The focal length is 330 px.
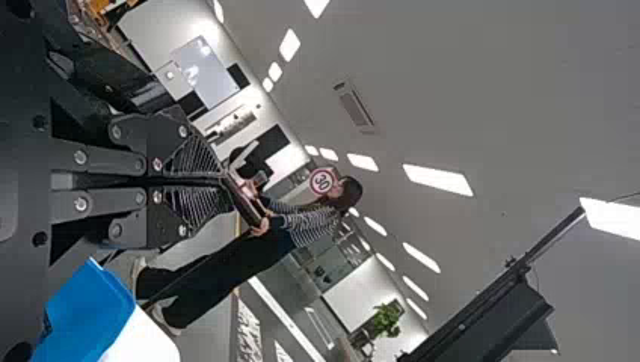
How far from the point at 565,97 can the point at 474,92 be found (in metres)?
0.669

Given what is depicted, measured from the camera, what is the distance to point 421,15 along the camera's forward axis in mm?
2471

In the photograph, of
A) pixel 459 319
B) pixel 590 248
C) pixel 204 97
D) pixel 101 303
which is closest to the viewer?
pixel 101 303

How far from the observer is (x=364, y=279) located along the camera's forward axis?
7.437 meters

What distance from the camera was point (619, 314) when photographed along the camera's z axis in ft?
8.410

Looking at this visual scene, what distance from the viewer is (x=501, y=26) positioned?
1990 millimetres

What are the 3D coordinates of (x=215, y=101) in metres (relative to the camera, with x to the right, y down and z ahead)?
(-2.220, -1.585, 6.636)

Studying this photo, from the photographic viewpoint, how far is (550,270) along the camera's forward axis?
3023 millimetres

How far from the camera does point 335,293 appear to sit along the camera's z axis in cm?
730.7

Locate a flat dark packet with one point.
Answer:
(242, 199)

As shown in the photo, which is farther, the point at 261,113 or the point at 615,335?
the point at 261,113

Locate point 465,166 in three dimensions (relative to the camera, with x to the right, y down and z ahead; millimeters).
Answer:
(1345, -125, 3115)

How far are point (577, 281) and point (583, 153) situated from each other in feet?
4.601

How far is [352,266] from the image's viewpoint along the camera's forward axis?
7.449 metres

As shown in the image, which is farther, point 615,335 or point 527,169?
point 615,335

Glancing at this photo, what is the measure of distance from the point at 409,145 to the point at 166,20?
554.3 centimetres

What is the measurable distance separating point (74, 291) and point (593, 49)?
2.244 m

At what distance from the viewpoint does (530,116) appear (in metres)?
2.186
